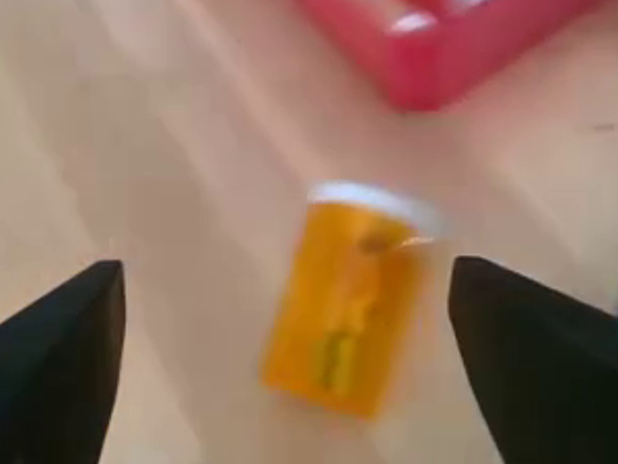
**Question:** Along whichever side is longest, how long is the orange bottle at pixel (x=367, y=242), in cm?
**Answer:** 7.9

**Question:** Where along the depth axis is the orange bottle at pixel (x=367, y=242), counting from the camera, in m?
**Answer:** 0.215

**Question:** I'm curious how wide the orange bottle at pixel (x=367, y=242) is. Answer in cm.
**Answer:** 4.0

